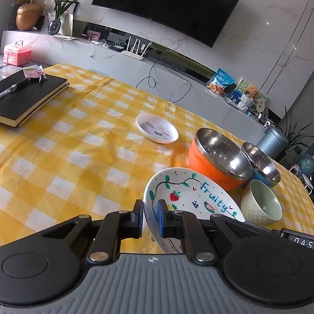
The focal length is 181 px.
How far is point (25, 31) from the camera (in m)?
1.122
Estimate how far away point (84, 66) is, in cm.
137.1
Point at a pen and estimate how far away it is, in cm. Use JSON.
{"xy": [7, 92], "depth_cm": 23.4}
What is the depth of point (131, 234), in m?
0.100
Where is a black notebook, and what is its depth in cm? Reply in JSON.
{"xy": [19, 96], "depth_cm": 24.8}
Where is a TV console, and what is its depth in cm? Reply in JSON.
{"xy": [176, 79], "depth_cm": 140.1}
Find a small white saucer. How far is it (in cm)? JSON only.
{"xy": [157, 128], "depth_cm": 39.1}
